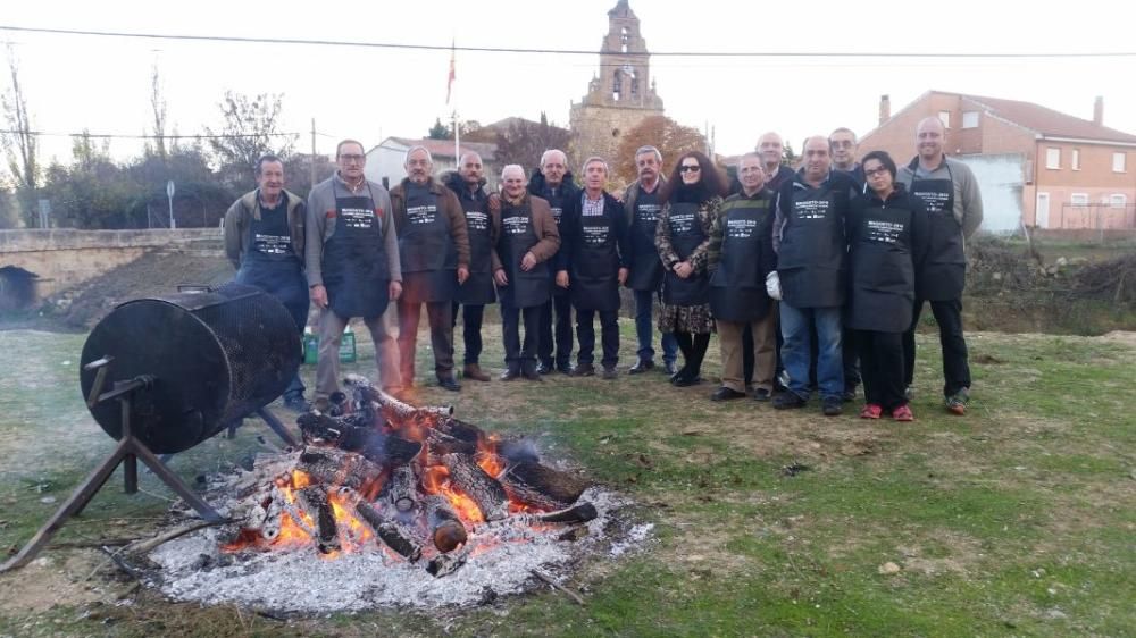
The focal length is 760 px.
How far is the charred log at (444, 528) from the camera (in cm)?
354.9
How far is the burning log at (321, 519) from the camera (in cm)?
374.6
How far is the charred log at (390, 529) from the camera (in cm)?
355.7
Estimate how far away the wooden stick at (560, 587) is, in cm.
325.4
